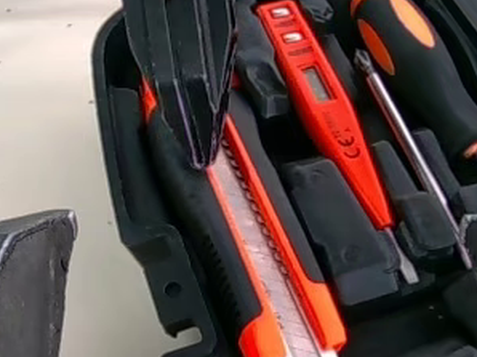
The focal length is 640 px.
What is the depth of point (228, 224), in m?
0.190
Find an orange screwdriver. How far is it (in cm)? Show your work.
Position in the image: (319, 95)
Endpoints: (322, 152), (361, 131)
Apparent size = sqrt((361 - 322)**2 + (152 - 131)**2) = 44 px
Actual size ~ 1.6 cm
Distance = focal length * actual size / apparent size = 640 * 1.6 / 44 = 23.3 cm
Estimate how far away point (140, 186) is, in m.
0.203
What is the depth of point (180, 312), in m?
0.177
